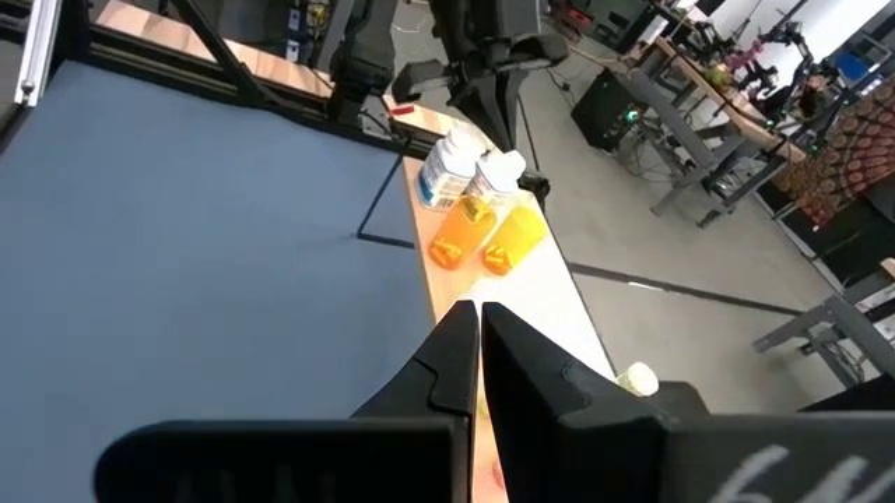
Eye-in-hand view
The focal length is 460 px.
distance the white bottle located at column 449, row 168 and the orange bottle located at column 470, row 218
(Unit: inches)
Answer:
2.6
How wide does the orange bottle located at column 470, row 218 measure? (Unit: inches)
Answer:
1.5
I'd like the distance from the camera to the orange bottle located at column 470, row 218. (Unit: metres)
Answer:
0.417
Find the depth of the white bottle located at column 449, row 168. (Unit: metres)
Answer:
0.454
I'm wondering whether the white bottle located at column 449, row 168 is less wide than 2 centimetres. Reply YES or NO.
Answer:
NO
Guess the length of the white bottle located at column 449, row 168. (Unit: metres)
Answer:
0.083
